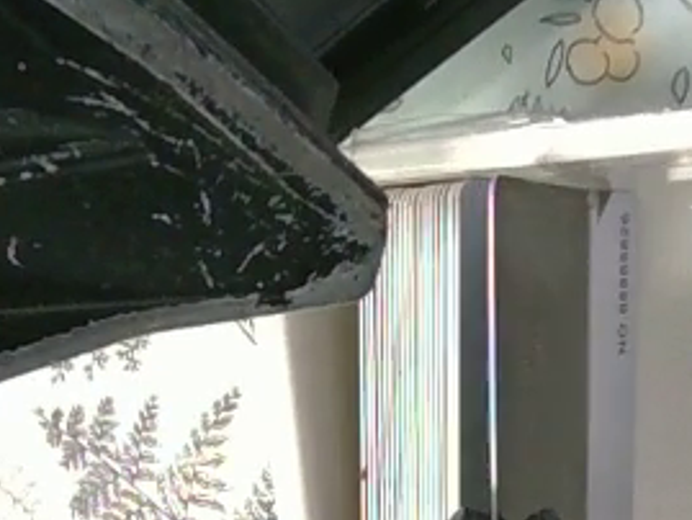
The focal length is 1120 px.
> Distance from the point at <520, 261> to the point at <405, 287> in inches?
0.6
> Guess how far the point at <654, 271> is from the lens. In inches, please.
7.8
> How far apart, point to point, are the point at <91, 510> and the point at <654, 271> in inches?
5.5
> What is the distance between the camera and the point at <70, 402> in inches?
10.2
